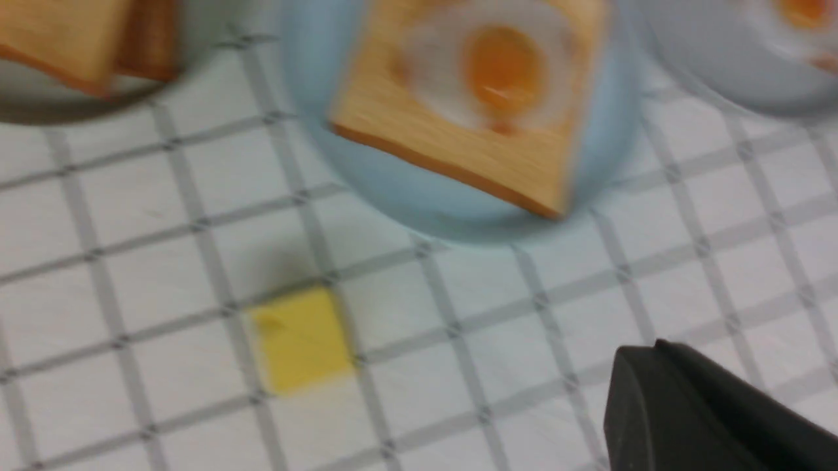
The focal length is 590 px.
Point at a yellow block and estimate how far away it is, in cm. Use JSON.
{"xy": [304, 354], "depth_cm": 24.9}
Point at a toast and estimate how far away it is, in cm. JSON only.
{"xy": [516, 165], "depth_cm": 28.9}
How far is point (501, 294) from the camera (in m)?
0.31
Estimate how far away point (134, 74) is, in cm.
27.6
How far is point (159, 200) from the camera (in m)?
0.29
